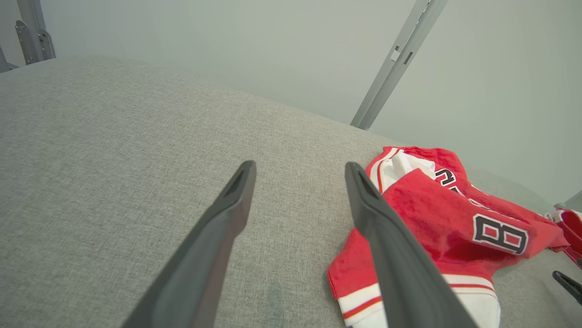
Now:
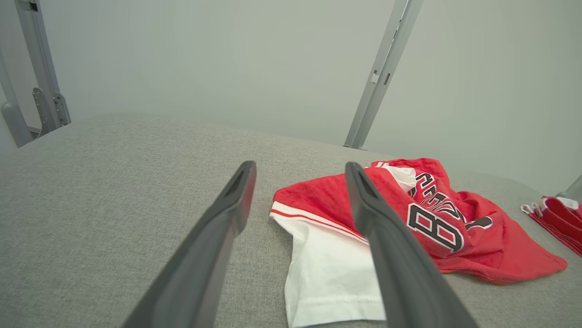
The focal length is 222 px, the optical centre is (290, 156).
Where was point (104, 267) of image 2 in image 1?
[47, 237]
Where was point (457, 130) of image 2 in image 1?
[471, 125]
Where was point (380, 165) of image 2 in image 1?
[394, 151]
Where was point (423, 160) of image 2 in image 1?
[438, 151]
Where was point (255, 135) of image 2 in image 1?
[256, 100]
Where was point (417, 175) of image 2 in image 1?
[436, 169]
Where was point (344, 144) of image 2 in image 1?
[352, 121]
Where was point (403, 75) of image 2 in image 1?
[427, 56]
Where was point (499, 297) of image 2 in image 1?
[508, 315]
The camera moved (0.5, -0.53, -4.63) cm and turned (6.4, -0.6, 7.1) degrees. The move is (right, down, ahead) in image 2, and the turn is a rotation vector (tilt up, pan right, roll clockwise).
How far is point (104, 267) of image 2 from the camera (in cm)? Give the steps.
In image 1: (47, 237)
Lens distortion: too large to triangulate
Depth by eye ~ 17.5 cm
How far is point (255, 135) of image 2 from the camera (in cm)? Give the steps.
In image 1: (256, 100)
Lens distortion: small
With the camera's turn undone = (256, 100) rotated by (-6.4, 0.6, -7.1) degrees = (254, 130)
Disparity in y = 130 - 135 = -5 px, too small to triangulate
Depth by eye ~ 43.7 cm
